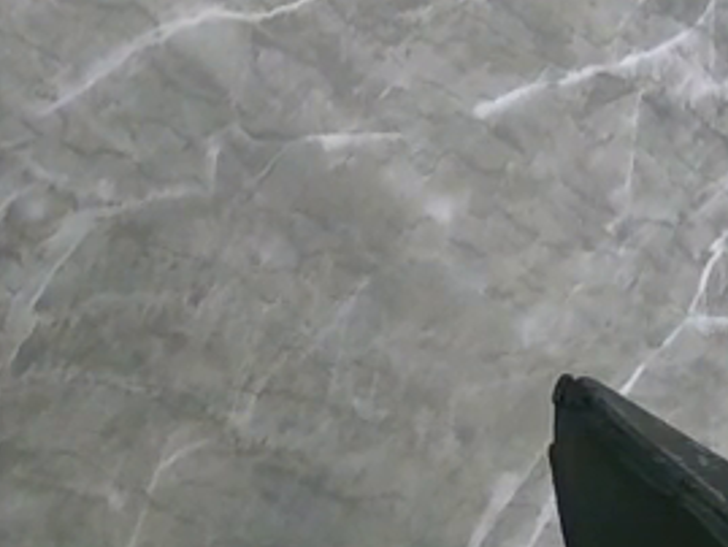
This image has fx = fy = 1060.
How far is point (258, 345) away from point (474, 505) (inches)? Use a full sentence.
Point (258, 345) and point (474, 505) are 2.5 inches apart.
What is the Euclidean distance between point (96, 242) and point (290, 236) (inches)? Use a full sentence.
The distance of point (96, 242) from point (290, 236) is about 1.7 inches.
Give the depth of point (434, 123) relative to the camera. Report lengths in inches. Use a full sentence.
Point (434, 123) has a depth from the camera of 9.7 inches.
What's the range from the camera to point (258, 345) (inches)? Use a full sentence.
Measured from the camera, point (258, 345) is 8.5 inches away.
Which is farther from the spot the photo was taken from, point (96, 242) or point (431, 291)? Use a full sentence.
As for point (96, 242) and point (431, 291), the farther away is point (431, 291).
